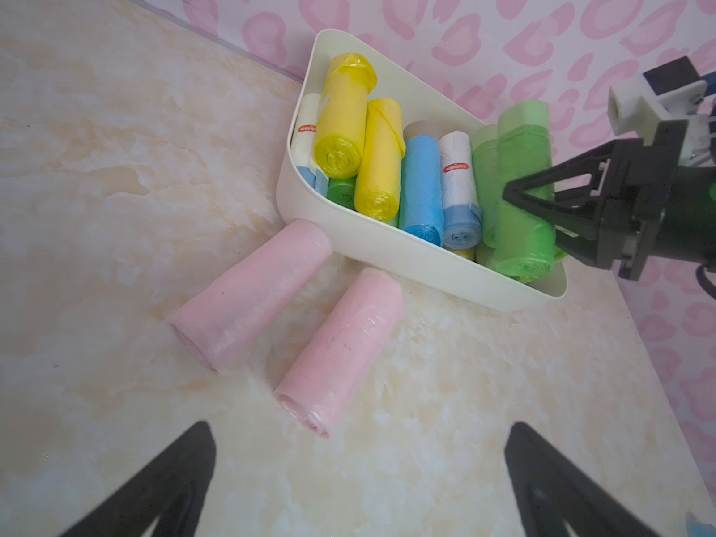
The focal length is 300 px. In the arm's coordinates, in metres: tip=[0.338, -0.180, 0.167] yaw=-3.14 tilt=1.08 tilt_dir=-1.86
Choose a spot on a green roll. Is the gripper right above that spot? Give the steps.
Green roll: at (522, 233)
Spot straight below the gripper: (255, 448)
Gap right in the picture ≈ 0.154 m
Gap up in the picture ≈ 0.137 m
Picture right, in the arm's axes = (cos(yaw), sin(yaw)) = (cos(-3.14), sin(-3.14)) = (-1.000, -0.002)
Picture up, in the arm's axes = (-sin(yaw), cos(yaw)) = (0.002, -1.000)
Move = gap right × picture right + gap up × picture up = 0.154 × (-1.000, -0.002) + 0.137 × (0.002, -1.000) = (-0.154, -0.137) m
New position = tip + move = (0.338, -0.180) + (-0.154, -0.137) = (0.184, -0.317) m
Distance to move = √((-0.154)² + (-0.137)²) = 0.206 m
Lined up (within 0.02 m)? 0.206 ≥ 0.02, so no
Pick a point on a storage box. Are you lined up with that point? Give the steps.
Storage box: at (364, 239)
Spot straight below the gripper: (255, 448)
Gap right in the picture ≈ 0.060 m
Gap up in the picture ≈ 0.156 m
Picture right, in the arm's axes = (cos(yaw), sin(yaw)) = (cos(-3.14), sin(-3.14)) = (-1.000, -0.002)
Picture up, in the arm's axes = (-sin(yaw), cos(yaw)) = (0.002, -1.000)
Move = gap right × picture right + gap up × picture up = 0.060 × (-1.000, -0.002) + 0.156 × (0.002, -1.000) = (-0.060, -0.156) m
New position = tip + move = (0.338, -0.180) + (-0.060, -0.156) = (0.278, -0.336) m
Distance to move = √((-0.060)² + (-0.156)²) = 0.167 m
Lined up (within 0.02 m)? 0.167 ≥ 0.02, so no
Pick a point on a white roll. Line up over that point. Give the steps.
White roll: at (463, 215)
Spot straight below the gripper: (255, 448)
Gap right in the picture ≈ 0.159 m
Gap up in the picture ≈ 0.197 m
Picture right, in the arm's axes = (cos(yaw), sin(yaw)) = (cos(-3.14), sin(-3.14)) = (-1.000, -0.002)
Picture up, in the arm's axes = (-sin(yaw), cos(yaw)) = (0.002, -1.000)
Move = gap right × picture right + gap up × picture up = 0.159 × (-1.000, -0.002) + 0.197 × (0.002, -1.000) = (-0.159, -0.197) m
New position = tip + move = (0.338, -0.180) + (-0.159, -0.197) = (0.179, -0.377) m
Distance to move = √((-0.159)² + (-0.197)²) = 0.253 m
Lined up already (within 0.02 m)? 0.253 ≥ 0.02, so no
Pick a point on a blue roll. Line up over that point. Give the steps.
Blue roll: at (421, 215)
Spot straight below the gripper: (255, 448)
Gap right in the picture ≈ 0.104 m
Gap up in the picture ≈ 0.178 m
Picture right, in the arm's axes = (cos(yaw), sin(yaw)) = (cos(-3.14), sin(-3.14)) = (-1.000, -0.002)
Picture up, in the arm's axes = (-sin(yaw), cos(yaw)) = (0.002, -1.000)
Move = gap right × picture right + gap up × picture up = 0.104 × (-1.000, -0.002) + 0.178 × (0.002, -1.000) = (-0.104, -0.178) m
New position = tip + move = (0.338, -0.180) + (-0.104, -0.178) = (0.234, -0.358) m
Distance to move = √((-0.104)² + (-0.178)²) = 0.206 m
Lined up already (within 0.02 m)? 0.206 ≥ 0.02, so no
